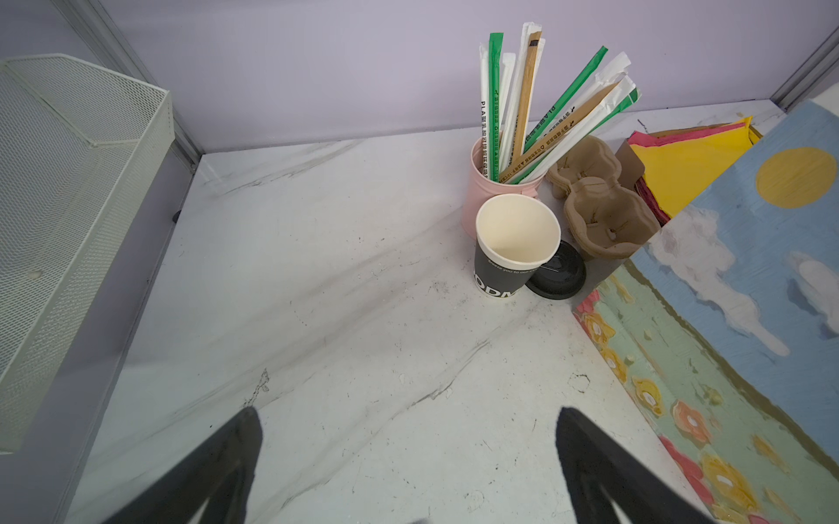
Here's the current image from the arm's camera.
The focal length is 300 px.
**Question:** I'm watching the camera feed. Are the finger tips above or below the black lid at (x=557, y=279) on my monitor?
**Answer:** Below.

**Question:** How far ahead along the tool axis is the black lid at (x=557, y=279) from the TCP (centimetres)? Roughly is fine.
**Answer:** 27 centimetres.

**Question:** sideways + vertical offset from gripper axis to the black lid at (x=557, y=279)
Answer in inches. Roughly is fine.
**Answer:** Right by 8 inches, down by 4 inches.

